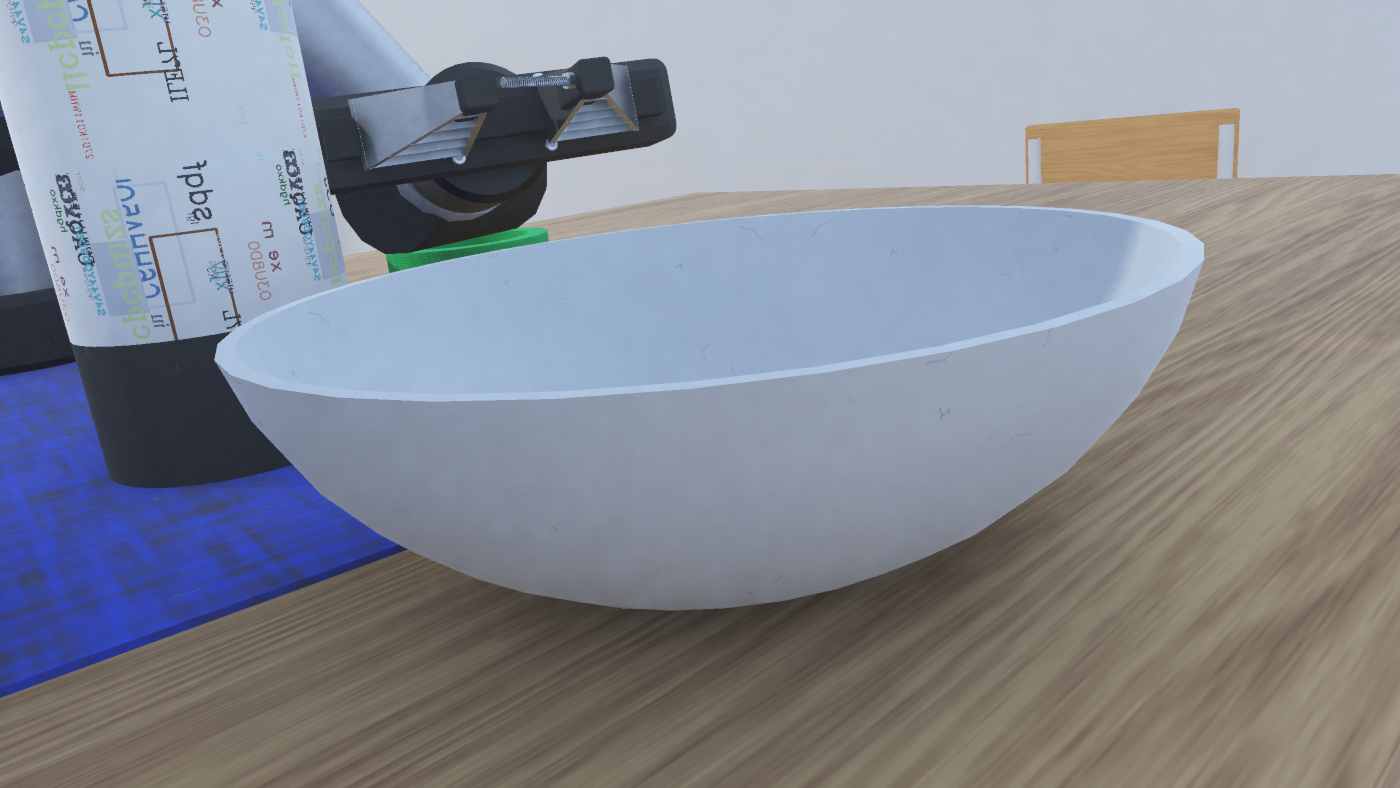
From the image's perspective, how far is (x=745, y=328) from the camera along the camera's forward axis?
0.269 m

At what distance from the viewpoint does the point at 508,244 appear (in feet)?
1.899

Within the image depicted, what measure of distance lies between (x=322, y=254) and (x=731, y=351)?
121 mm

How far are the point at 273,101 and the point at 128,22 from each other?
3.7cm

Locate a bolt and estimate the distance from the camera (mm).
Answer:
[564,80], 295 mm

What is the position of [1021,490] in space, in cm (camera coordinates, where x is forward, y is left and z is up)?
(14.1, -4.6, -1.4)

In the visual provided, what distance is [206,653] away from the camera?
0.580 ft

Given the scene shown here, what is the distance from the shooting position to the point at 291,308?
20.1 cm

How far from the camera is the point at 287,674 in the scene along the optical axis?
0.166 metres

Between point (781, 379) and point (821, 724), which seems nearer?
point (781, 379)

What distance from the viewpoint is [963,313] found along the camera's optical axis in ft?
0.783

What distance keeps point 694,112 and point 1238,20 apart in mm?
1937

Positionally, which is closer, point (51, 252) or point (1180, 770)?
point (1180, 770)

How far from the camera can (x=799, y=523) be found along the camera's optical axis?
12.3cm

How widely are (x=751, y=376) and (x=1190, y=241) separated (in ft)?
0.314

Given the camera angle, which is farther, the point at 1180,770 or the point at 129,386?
the point at 129,386

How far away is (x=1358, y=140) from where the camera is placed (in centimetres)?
358.5

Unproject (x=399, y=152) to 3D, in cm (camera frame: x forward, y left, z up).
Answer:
(31.8, 9.8, 7.9)
